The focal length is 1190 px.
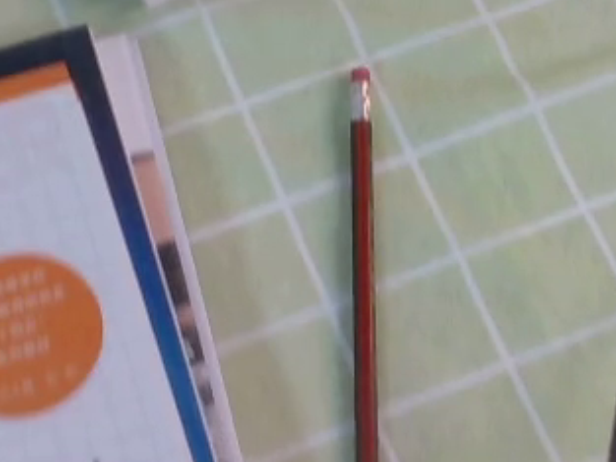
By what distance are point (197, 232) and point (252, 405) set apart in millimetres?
62

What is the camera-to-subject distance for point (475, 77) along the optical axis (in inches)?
16.89

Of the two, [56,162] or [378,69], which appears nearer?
[56,162]

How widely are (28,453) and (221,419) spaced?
66mm

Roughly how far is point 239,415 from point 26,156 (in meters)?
0.109

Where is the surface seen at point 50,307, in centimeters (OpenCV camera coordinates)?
(-7.9, 2.3, 36.4)

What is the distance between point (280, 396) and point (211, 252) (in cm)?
5.4

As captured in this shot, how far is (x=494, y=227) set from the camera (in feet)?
1.356

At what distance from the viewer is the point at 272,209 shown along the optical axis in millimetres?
414

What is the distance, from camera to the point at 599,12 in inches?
17.21

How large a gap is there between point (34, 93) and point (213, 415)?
4.72 inches

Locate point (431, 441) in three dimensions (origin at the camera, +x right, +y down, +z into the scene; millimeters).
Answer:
(40, 68, 393)

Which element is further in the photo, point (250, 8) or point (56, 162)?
point (250, 8)

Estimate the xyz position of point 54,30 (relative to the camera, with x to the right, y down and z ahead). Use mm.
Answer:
(-93, -73, 429)

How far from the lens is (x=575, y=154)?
1.383ft

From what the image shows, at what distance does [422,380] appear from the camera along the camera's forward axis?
399mm

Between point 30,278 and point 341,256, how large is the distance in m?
0.106

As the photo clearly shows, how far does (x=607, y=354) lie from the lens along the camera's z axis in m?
0.402

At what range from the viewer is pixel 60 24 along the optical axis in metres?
0.430

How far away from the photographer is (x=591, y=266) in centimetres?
41.0
